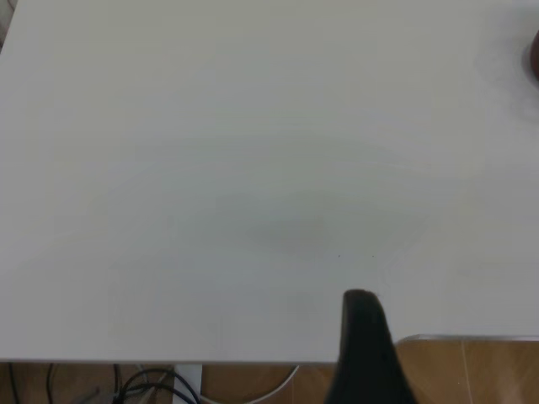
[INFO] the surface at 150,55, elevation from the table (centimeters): 0.0
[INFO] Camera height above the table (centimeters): 46.4
